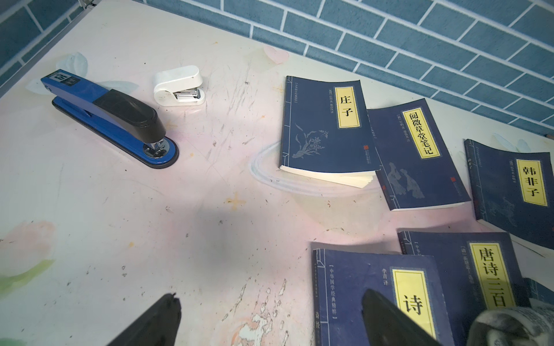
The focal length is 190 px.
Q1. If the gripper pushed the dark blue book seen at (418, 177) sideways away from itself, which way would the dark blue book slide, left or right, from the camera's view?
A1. right

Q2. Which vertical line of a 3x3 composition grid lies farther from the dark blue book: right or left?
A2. left

